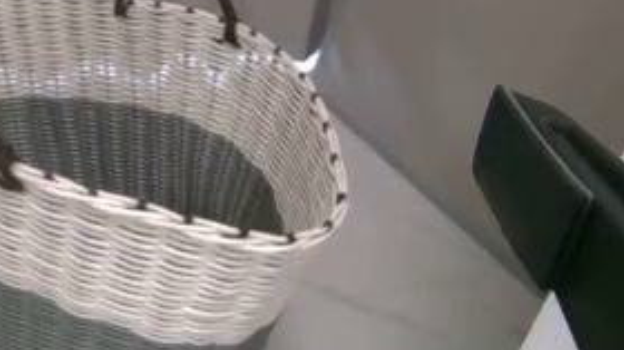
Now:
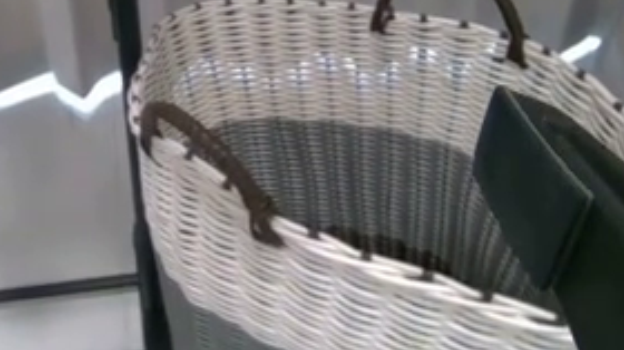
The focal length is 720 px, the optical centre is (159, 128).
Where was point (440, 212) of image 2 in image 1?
[178, 179]
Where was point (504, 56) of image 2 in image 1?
[222, 38]
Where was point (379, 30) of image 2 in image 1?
[122, 14]
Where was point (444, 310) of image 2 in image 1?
[158, 235]
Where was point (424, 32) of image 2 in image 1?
[158, 16]
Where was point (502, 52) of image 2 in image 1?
[220, 34]
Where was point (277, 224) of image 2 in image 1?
[17, 169]
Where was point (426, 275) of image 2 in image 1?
[141, 205]
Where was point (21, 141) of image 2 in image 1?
out of view
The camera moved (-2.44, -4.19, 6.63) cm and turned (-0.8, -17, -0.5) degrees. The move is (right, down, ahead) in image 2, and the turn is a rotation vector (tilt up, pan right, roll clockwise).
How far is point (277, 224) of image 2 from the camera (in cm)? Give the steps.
Same point in image 1: (17, 169)
Lens distortion: small
Corrected for the turn = (17, 169) rotated by (0.8, 17, 0.5) degrees = (232, 158)
Disparity in y = 158 − 224 = -66 px
Pixels from centre = 158 − 128 = 30 px
Depth = (focal length × move down − pixels from centre × move ahead) / disparity = (720 × (-4.19) − 30 × 6.63) / (-66) = (-3016.8 − 198.9) / (-66) = -3215.7 / (-66) = 48.7 cm
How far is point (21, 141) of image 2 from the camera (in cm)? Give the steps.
Same point in image 1: out of view, so can't triangulate
Depth by eye ≈ 131.5 cm
